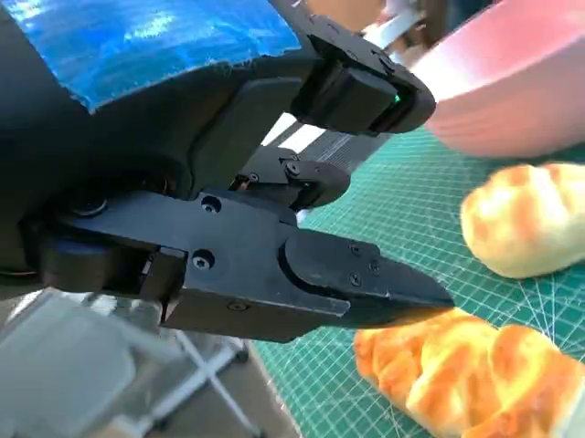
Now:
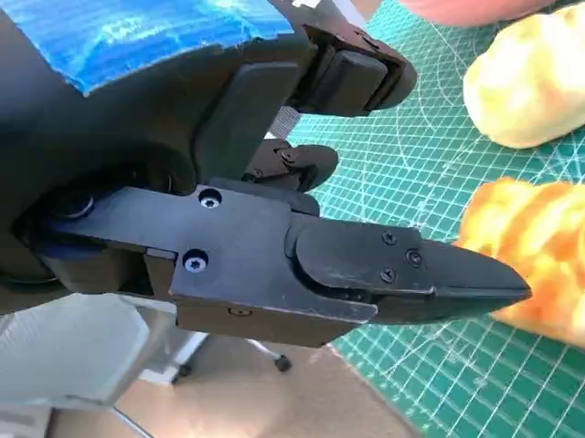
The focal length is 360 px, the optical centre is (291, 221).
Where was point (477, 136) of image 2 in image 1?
[471, 256]
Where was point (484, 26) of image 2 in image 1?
[495, 158]
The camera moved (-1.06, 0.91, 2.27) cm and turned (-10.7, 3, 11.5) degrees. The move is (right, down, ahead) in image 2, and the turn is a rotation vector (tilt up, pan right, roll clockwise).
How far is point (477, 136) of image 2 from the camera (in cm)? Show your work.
Same point in image 1: (471, 256)
Lens distortion: small
Corrected for the turn = (471, 256) rotated by (10.7, -3, -11.5) degrees = (446, 155)
Disparity in x = 446 - 477 = -31 px
Pixels from centre = 446 - 291 = 155 px
Depth = (focal length · move right - pixels from centre · move ahead) / disparity = (360 · (-1.06) - 155 · 2.27) / (-31) = (-381.6 - 351.85) / (-31) = -733.45 / (-31) = 23.7 cm
